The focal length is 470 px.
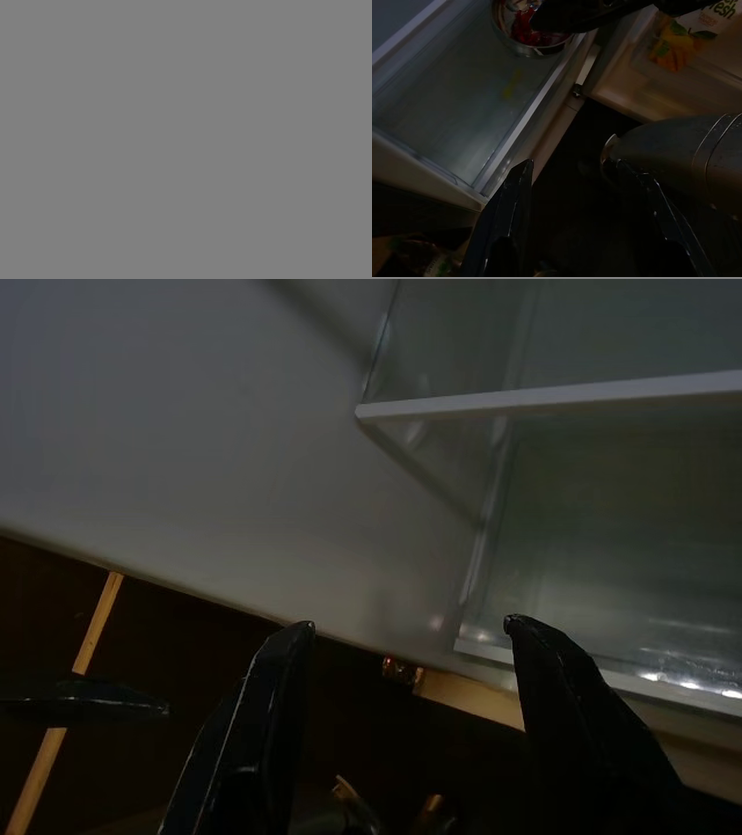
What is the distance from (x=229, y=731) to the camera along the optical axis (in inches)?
2.87

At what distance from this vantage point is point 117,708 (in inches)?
6.69

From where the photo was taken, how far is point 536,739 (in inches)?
3.50

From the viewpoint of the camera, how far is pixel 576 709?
75 mm

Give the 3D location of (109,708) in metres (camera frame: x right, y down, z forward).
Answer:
(-0.095, 0.057, 0.169)

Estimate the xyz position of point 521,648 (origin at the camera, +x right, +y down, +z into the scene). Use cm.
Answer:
(3.2, 2.1, 10.0)

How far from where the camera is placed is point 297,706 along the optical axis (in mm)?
87

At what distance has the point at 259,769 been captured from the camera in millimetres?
67

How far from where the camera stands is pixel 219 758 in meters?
0.07

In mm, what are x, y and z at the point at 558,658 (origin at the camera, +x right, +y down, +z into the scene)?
(34, 20, 85)

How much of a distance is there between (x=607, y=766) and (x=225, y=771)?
5.4 centimetres

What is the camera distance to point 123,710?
0.17m

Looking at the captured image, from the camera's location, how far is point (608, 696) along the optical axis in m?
0.08
